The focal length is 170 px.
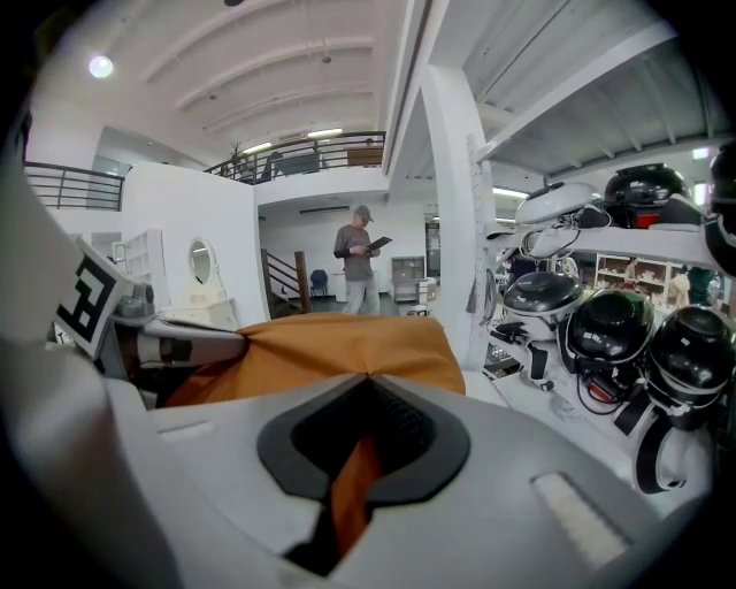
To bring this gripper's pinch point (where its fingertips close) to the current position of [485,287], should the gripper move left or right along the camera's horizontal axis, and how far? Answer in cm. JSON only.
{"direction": "right", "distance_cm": 56.3}

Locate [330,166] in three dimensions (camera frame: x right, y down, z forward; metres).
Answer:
(-0.784, -2.458, 2.946)

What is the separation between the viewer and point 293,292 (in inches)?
170.45

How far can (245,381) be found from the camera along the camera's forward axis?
0.421ft

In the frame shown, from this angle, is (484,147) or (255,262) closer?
(484,147)

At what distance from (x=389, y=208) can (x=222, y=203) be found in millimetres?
3483

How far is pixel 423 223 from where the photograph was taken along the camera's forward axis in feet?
13.708

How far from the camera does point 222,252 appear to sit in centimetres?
169.9

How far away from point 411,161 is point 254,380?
2657 mm

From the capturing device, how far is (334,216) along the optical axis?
398.4 cm

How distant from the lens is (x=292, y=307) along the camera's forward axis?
319.2 cm

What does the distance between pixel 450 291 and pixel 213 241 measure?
2.564 meters

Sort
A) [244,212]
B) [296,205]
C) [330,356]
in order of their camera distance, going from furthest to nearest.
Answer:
1. [296,205]
2. [244,212]
3. [330,356]

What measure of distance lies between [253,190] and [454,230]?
209.8 centimetres

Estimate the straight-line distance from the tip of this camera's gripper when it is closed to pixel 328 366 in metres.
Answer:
0.030

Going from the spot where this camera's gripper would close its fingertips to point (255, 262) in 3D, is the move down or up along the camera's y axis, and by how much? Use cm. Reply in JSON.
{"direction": "up", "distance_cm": 37.1}

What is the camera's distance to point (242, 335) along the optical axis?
15.1 cm

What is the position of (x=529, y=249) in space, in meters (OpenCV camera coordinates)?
(0.465, -0.122, 0.394)

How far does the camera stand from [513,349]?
537 millimetres

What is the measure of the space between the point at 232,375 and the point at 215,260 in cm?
241.6

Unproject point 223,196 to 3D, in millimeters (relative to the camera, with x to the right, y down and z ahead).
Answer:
(-1748, -1130, 1545)

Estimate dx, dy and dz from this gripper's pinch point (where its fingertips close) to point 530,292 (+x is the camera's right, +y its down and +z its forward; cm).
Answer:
(63.4, -4.6, 43.0)

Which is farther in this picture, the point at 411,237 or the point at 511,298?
the point at 411,237

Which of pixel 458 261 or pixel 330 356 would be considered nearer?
pixel 330 356

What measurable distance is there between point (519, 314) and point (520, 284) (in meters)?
0.145

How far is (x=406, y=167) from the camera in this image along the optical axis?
2.127 m

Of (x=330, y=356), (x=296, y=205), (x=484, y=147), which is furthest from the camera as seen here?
(x=296, y=205)
